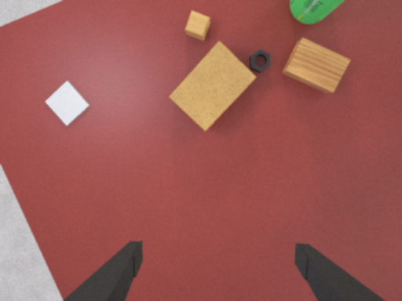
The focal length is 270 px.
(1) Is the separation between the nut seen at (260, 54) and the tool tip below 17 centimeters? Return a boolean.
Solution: false
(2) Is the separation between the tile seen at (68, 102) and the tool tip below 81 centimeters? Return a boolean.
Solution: true
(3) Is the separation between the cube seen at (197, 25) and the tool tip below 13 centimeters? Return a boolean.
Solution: false
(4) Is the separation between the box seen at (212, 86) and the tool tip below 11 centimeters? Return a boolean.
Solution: false
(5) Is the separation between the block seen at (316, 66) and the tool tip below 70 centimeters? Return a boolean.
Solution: true
